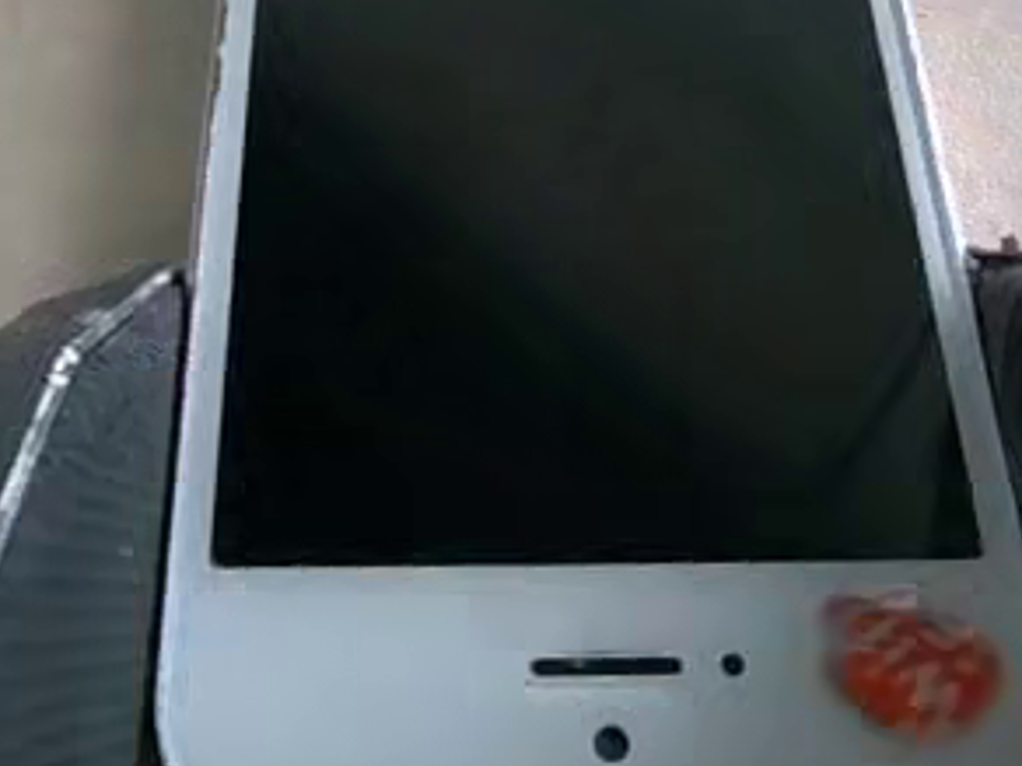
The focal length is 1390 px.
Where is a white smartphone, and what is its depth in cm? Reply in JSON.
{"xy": [596, 526], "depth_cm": 9.3}
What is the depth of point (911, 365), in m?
0.099
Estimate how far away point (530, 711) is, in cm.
8.7
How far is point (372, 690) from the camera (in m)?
0.088
